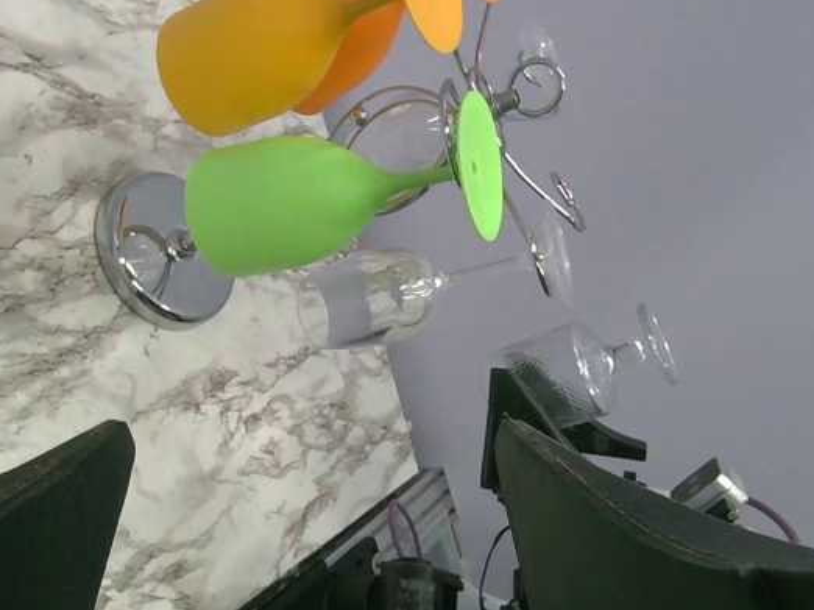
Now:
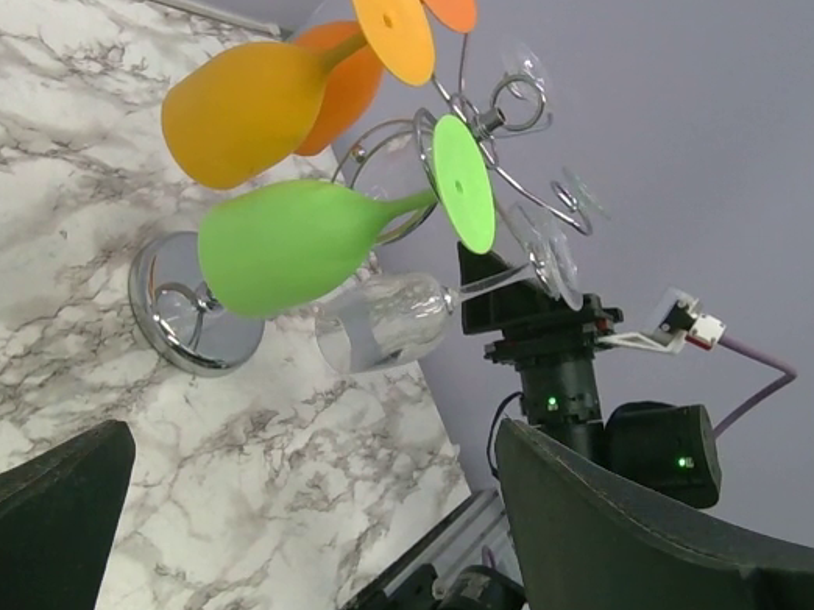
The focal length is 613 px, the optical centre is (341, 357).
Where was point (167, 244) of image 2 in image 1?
[141, 183]
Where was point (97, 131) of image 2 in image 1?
[74, 49]
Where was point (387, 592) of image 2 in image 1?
[328, 562]
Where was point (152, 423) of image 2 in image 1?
[107, 373]
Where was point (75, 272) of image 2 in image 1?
[38, 202]
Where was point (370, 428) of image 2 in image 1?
[328, 397]
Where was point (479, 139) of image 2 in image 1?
[494, 120]
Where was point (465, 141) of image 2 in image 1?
[485, 121]
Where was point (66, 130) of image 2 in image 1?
[40, 42]
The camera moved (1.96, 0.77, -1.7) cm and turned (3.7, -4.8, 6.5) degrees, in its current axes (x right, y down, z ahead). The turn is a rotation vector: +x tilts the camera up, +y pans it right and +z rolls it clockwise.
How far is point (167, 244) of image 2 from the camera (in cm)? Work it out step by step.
In image 1: (141, 183)
Lens distortion: small
With the camera's turn undone = (141, 183) rotated by (-3.7, 4.8, -6.5) degrees = (183, 248)
Disparity in x = 183 - 167 = 16 px
Pixels from centre = 183 - 341 = -158 px
Depth = (focal length · move right - pixels from centre · move ahead) / disparity = (613 · 1.96 - (-158) · (-1.7)) / 16 = (1201.48 - 268.6) / 16 = 932.88 / 16 = 58.3 cm
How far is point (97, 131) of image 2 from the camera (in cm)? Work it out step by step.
In image 1: (74, 49)
Lens distortion: small
With the camera's turn undone = (74, 49) rotated by (-3.7, 4.8, -6.5) degrees = (111, 133)
Disparity in x = 111 - 97 = 14 px
Pixels from centre = 111 - 341 = -230 px
Depth = (focal length · move right - pixels from centre · move ahead) / disparity = (613 · 1.96 - (-230) · (-1.7)) / 14 = (1201.48 - 391) / 14 = 810.48 / 14 = 57.9 cm
